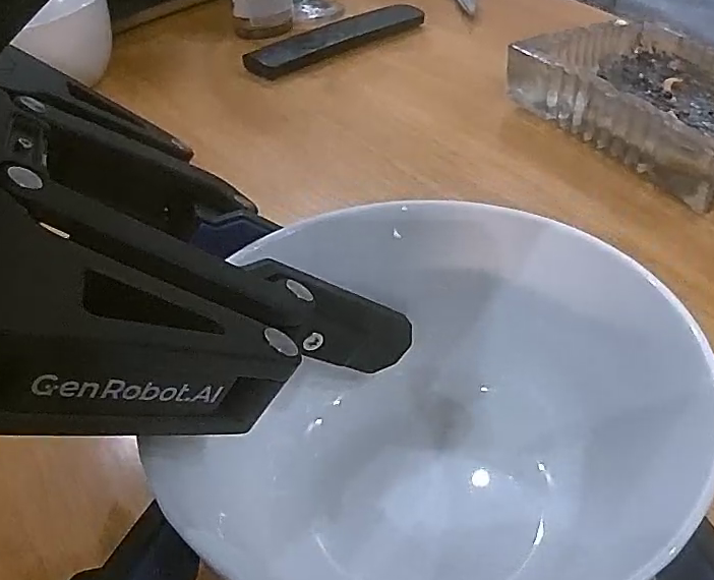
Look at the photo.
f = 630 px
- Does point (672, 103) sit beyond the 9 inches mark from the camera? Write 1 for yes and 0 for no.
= 1
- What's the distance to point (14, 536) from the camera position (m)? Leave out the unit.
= 0.181
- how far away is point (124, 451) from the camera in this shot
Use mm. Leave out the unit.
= 205
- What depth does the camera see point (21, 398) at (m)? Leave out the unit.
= 0.075
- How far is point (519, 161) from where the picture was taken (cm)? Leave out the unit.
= 32.5
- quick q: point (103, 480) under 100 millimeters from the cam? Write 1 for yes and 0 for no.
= 0
